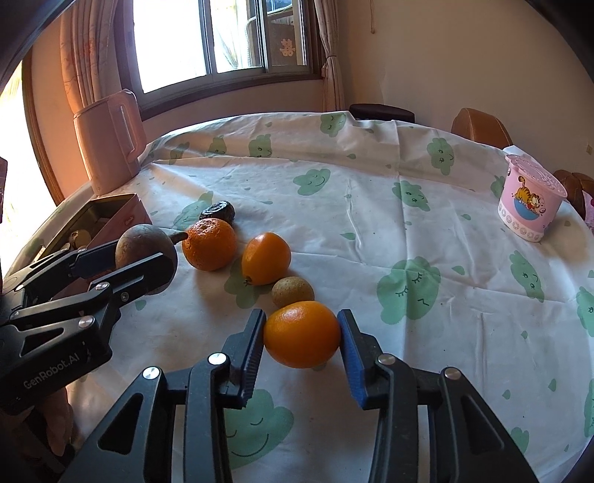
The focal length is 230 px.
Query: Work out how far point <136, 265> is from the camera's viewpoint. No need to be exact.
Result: 4 in
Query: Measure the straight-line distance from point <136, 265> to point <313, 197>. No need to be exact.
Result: 8 in
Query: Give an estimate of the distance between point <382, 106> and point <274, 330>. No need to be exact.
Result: 92 in
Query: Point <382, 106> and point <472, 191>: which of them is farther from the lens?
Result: Point <382, 106>
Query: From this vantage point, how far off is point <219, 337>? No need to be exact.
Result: 5 in
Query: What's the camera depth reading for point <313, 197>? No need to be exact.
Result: 10 in
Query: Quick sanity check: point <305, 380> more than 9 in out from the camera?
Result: No
